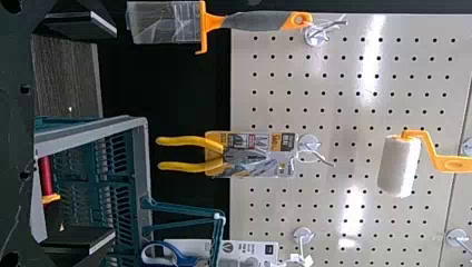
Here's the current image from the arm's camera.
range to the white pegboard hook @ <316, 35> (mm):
392
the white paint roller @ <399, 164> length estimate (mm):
79
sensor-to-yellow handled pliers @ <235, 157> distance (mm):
353
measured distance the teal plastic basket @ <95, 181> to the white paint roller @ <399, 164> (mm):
426
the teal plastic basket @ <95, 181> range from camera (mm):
348
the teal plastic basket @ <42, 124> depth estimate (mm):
316
